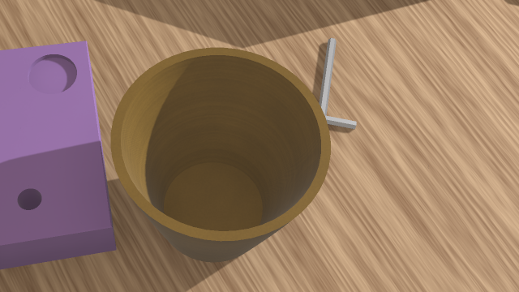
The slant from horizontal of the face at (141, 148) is 77°.
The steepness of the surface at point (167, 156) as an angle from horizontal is 76°.
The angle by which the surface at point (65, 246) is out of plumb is 0°.
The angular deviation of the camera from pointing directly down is 29°.
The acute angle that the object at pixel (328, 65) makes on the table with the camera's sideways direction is 81°.
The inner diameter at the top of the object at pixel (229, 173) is 8.5 cm.
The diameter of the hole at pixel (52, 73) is 2.4 cm.
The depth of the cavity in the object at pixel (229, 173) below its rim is 7.3 cm.
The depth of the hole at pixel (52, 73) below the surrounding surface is 0.3 cm.
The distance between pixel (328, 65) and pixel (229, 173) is 9.1 cm.
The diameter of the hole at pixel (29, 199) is 1.1 cm.
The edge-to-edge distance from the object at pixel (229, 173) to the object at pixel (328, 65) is 4.8 cm.
